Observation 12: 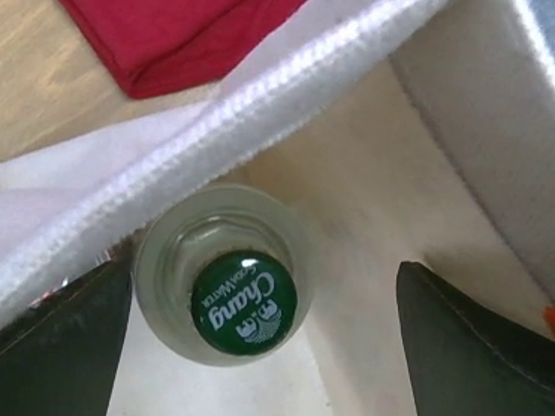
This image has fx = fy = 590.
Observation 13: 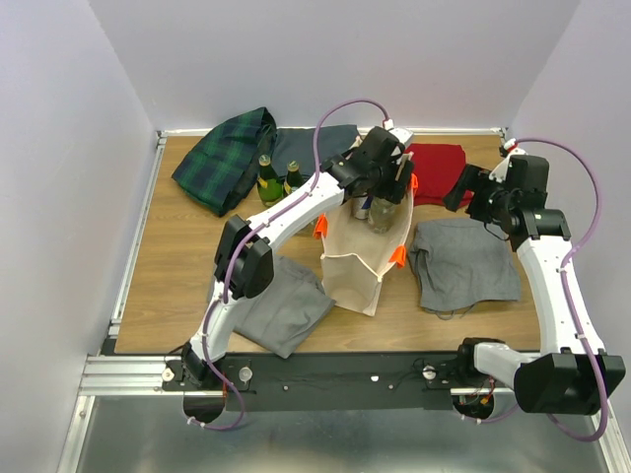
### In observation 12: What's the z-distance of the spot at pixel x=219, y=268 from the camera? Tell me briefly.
Roughly 14.6 cm from the viewpoint.

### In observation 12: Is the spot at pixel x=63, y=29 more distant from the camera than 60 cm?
no

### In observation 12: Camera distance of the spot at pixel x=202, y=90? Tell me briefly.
31.2 cm.

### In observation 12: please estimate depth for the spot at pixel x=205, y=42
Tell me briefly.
About 30.5 cm.

